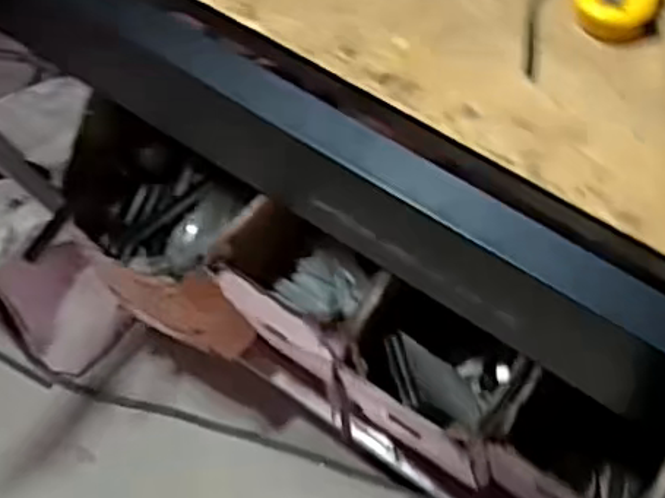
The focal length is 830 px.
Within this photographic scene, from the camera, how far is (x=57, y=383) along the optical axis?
1.64 metres

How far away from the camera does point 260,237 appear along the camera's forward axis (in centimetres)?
120.0

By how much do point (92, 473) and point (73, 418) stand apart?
0.346ft

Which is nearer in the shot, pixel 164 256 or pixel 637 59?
pixel 637 59

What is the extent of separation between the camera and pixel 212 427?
1529 millimetres

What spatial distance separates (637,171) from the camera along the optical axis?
0.60 m

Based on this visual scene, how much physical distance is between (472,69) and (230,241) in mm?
529

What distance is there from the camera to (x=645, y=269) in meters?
0.58

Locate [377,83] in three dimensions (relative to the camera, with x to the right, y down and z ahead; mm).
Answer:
(38, -136, 679)

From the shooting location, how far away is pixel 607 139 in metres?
0.61

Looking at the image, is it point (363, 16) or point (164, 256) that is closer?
point (363, 16)

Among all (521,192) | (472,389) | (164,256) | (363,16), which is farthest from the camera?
(164,256)

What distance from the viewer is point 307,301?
1222 mm

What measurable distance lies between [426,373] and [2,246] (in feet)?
2.40

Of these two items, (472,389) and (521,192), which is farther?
(472,389)

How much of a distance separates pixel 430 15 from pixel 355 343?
0.45 meters

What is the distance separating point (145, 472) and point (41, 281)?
1.303 feet

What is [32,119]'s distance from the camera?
1.61m

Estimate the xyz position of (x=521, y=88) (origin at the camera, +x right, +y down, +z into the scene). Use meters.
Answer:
(0.152, -0.130, 0.648)

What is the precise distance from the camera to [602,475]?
116.8 cm

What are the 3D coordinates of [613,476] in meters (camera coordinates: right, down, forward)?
(0.408, 0.333, 1.179)

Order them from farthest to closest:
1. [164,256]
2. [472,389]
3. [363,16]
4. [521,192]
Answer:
[164,256] > [472,389] > [363,16] > [521,192]

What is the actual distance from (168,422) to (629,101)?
1.14 metres
